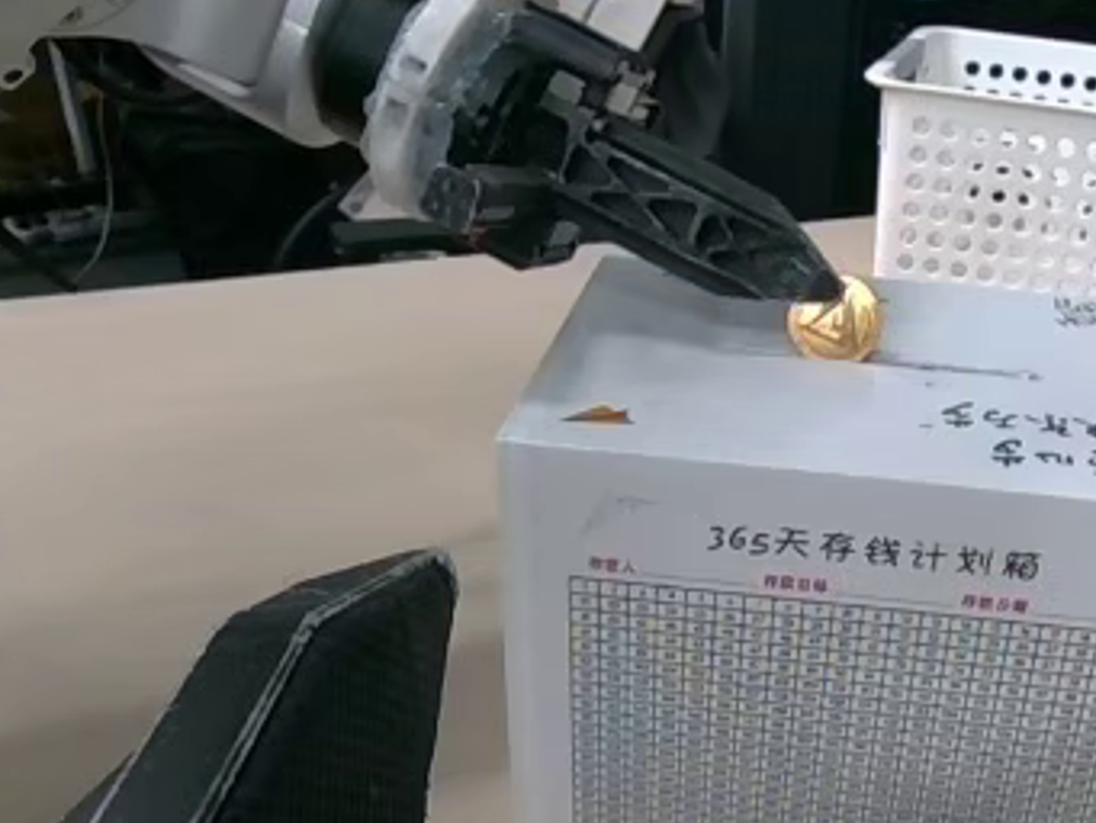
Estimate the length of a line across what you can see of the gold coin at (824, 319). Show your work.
Physical span ≈ 2.3 cm
Edges: (785, 319), (882, 319)
Span in pixels = 882 - 785 = 97 px
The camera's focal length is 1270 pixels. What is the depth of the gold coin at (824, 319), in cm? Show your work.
Depth = focal length × physical span / span in pixels = 1270 × 2.3 / 97 = 30.1 cm
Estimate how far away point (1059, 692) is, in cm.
27.6
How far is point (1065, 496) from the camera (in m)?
0.260
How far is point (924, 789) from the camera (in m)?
0.293
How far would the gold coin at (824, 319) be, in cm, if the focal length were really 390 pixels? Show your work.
Depth = focal length × physical span / span in pixels = 390 × 2.3 / 97 = 9.2 cm
